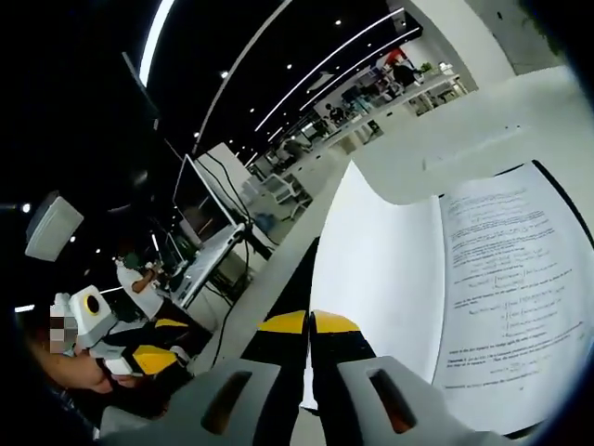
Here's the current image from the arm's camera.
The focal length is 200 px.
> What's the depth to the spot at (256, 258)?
198.2 centimeters
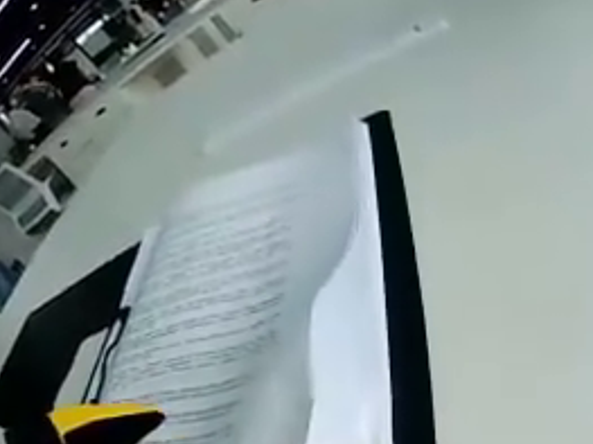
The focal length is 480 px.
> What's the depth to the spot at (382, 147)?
30.0 centimeters
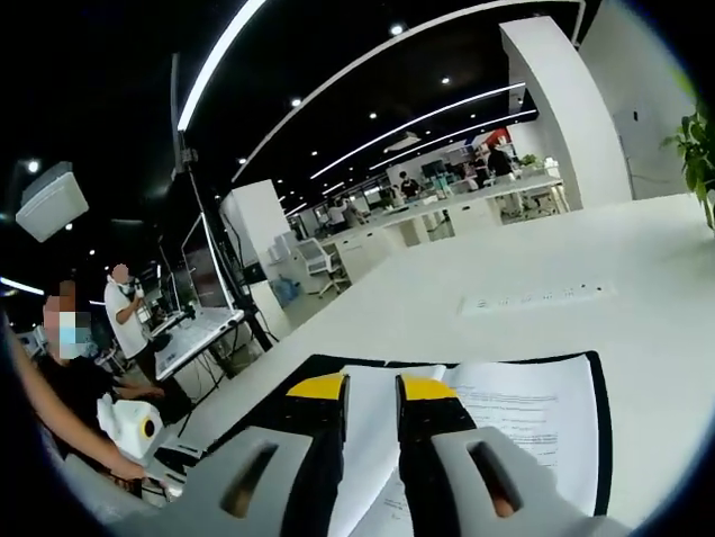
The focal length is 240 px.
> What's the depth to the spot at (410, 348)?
36.1 centimeters
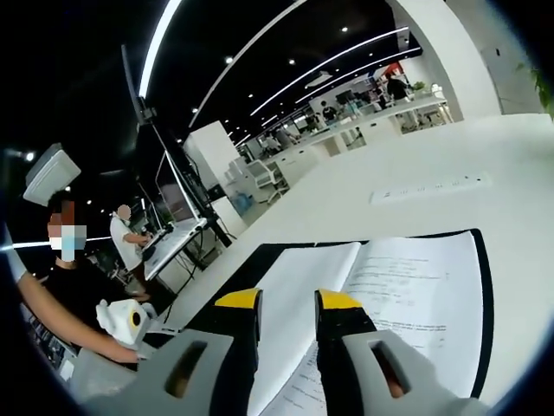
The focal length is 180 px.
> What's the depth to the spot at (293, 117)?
509.9 centimeters
